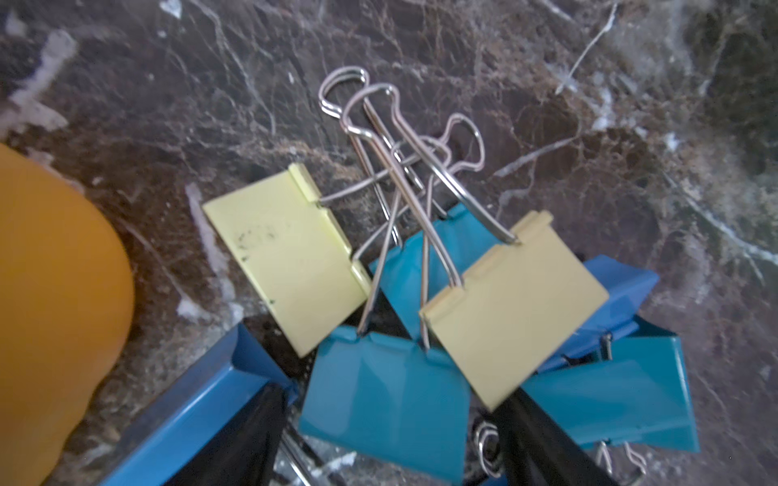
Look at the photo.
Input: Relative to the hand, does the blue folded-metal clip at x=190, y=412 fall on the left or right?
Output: left
